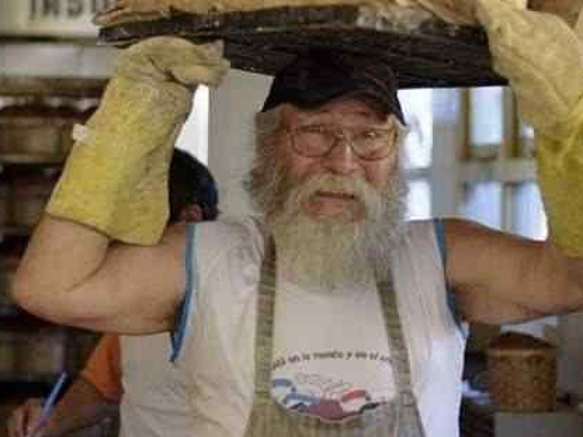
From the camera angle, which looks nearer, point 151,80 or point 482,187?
point 151,80

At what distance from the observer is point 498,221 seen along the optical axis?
5975 millimetres

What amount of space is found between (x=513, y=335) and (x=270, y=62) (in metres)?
1.86

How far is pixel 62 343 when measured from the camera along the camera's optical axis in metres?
5.27

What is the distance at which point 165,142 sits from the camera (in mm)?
2250

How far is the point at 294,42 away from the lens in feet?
7.34

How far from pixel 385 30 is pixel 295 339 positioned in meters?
0.57

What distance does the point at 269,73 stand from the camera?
2.64 metres

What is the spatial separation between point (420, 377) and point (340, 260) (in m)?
0.21

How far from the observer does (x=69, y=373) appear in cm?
533

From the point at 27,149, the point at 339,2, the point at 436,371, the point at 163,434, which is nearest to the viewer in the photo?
the point at 339,2

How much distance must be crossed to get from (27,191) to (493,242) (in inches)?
121

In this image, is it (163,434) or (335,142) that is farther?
(163,434)

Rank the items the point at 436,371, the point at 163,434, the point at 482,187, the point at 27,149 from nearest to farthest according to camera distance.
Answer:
the point at 436,371, the point at 163,434, the point at 27,149, the point at 482,187

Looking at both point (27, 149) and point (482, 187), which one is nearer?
point (27, 149)

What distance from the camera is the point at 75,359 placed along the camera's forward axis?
5340mm

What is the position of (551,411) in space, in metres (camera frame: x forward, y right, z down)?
(4.06, 0.66, 0.49)

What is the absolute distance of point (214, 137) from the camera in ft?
23.4

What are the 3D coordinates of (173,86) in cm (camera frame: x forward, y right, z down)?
(219, -16, -18)

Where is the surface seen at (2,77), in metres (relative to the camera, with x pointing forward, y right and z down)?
(5.24, -0.94, -0.46)

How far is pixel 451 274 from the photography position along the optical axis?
8.07ft

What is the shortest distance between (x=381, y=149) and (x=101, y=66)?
3.69 meters

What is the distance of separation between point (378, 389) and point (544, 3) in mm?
613
